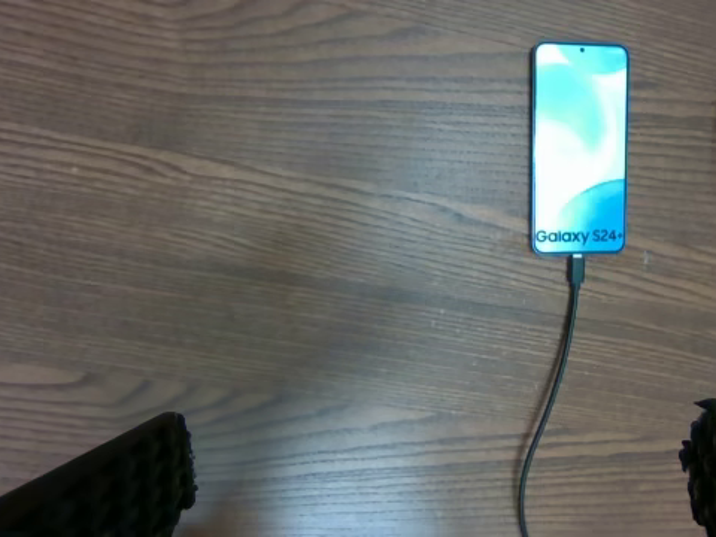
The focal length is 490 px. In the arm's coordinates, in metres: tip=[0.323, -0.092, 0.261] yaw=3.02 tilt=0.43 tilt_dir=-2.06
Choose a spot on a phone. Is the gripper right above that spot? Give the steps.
Phone: at (579, 69)
Where the gripper would land: (365, 292)
Gap right in the image: about 0.157 m
Gap up in the image: about 0.169 m
Image right, in the arm's axes = (cos(yaw), sin(yaw)) = (cos(3.02), sin(3.02)) = (-0.993, 0.121)
Image up, in the arm's axes = (-sin(yaw), cos(yaw)) = (-0.121, -0.993)
Move = gap right * image right + gap up * image up = 0.157 * (-0.993, 0.121) + 0.169 * (-0.121, -0.993) = (-0.176, -0.149) m
Goal = tip + move = (0.323, -0.092) + (-0.176, -0.149) = (0.147, -0.241) m
Distance to move = sqrt((-0.176)^2 + (-0.149)^2) = 0.231 m
Lined up (within 0.02 m)? 0.231 >= 0.02, so no
